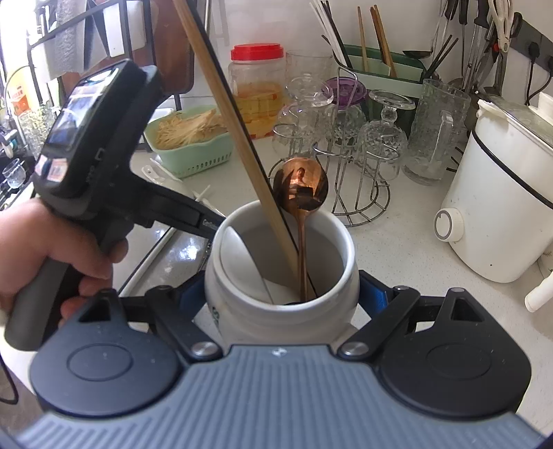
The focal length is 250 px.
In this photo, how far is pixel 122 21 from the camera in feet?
0.832

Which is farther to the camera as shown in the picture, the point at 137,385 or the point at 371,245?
the point at 371,245

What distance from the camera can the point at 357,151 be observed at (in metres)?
0.349

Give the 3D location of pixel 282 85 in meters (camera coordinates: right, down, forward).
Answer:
(0.004, -0.230, 0.420)

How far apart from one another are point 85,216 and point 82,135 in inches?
1.46

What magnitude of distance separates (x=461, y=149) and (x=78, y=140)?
2.000 feet

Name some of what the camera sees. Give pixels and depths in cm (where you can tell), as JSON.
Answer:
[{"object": "copper spoon", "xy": [300, 188], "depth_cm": 11.8}, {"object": "white spoon", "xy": [242, 256], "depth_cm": 10.3}, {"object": "long wooden chopstick", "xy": [235, 131]}, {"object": "white jar", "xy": [277, 311], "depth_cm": 8.8}]

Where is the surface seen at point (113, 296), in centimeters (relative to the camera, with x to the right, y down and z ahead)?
(-5.9, 2.9, 7.2)

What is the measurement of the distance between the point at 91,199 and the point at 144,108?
5.0cm

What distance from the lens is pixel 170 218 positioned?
5.77 inches

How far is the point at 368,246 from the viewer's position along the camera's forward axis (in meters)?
0.279

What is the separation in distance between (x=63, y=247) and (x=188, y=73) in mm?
422

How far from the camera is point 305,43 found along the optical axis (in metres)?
0.413

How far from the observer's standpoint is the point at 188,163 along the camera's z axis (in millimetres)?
338

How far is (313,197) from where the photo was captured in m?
0.118

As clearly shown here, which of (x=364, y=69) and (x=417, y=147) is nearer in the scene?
(x=417, y=147)

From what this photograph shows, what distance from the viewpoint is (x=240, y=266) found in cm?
9.9

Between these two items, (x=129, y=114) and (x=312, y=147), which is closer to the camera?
(x=129, y=114)
